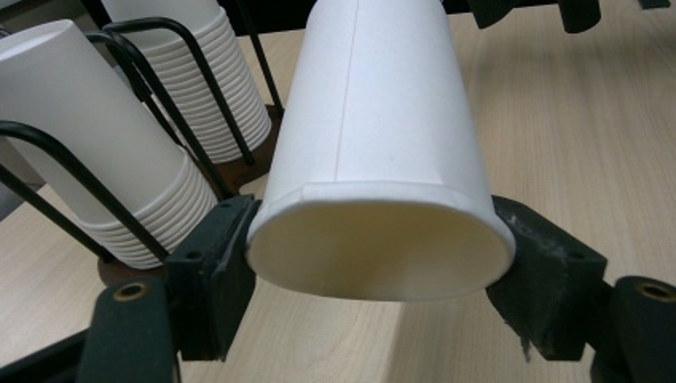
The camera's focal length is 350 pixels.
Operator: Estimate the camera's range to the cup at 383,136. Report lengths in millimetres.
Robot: 64 millimetres
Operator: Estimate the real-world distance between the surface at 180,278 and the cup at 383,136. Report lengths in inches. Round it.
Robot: 2 inches
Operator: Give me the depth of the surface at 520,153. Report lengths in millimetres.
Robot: 241 millimetres
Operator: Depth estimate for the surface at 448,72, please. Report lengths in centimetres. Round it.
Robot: 8 centimetres
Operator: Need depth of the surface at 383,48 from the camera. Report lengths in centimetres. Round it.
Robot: 8 centimetres
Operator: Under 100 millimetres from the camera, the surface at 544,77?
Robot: No
